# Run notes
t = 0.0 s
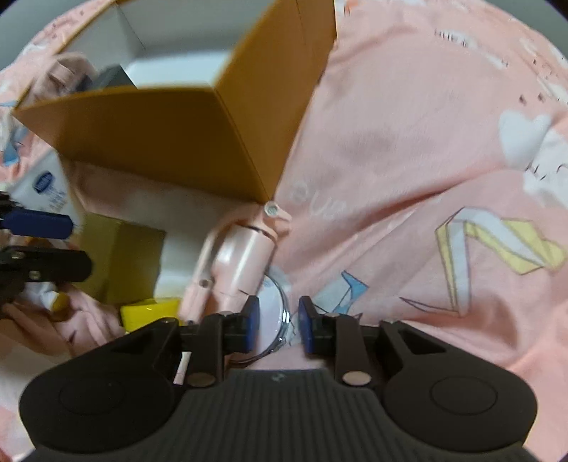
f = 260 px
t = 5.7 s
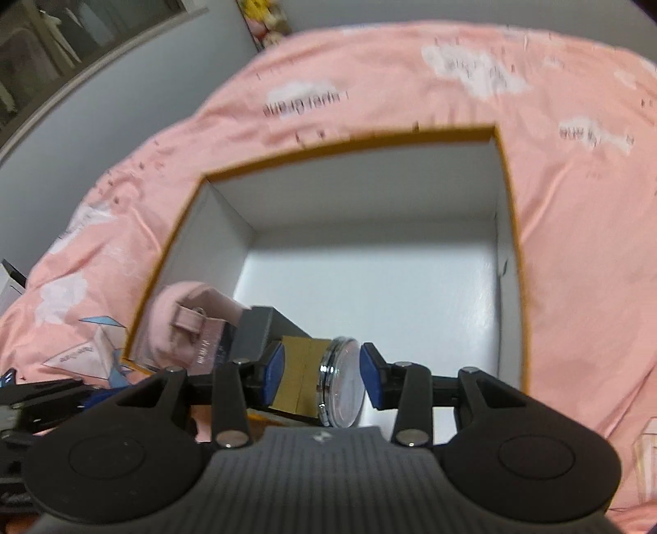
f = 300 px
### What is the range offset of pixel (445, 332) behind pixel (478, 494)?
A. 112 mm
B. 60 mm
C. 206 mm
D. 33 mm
C.

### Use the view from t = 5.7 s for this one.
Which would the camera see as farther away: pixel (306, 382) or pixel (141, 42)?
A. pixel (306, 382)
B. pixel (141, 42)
B.

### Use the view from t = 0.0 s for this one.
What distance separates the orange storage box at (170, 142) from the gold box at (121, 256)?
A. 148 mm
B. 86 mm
B.

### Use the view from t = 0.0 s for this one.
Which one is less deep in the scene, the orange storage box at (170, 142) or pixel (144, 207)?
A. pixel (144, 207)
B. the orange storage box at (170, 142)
B.

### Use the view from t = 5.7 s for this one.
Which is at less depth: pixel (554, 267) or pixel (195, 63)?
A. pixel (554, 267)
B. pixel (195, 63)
A.

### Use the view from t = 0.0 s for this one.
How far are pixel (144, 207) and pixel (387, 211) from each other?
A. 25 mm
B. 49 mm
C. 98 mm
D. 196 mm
D.

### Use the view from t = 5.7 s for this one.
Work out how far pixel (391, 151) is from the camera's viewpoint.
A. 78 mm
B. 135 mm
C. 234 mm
C.

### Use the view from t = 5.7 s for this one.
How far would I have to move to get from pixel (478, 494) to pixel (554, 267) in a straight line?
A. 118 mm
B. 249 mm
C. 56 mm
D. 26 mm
B.

